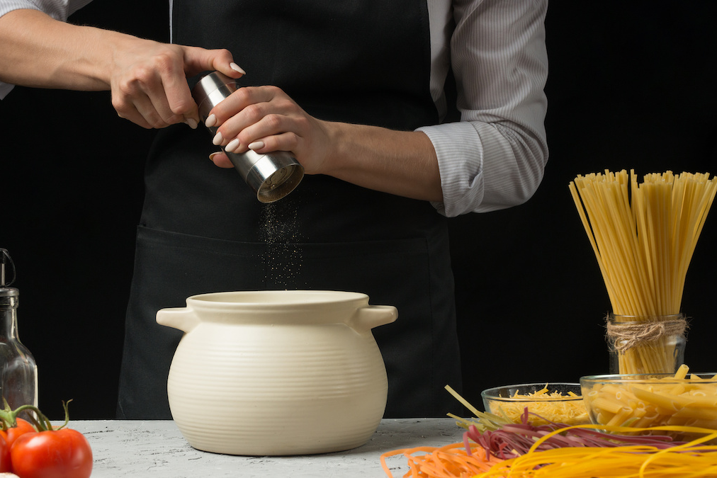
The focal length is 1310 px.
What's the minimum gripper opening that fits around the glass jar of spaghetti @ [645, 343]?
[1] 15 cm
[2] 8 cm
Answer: [2] 8 cm
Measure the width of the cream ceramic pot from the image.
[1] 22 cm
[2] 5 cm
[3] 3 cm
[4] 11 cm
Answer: [1] 22 cm
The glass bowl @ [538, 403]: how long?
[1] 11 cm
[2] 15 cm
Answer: [1] 11 cm
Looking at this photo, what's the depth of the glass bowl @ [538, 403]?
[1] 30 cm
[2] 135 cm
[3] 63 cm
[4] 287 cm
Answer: [2] 135 cm
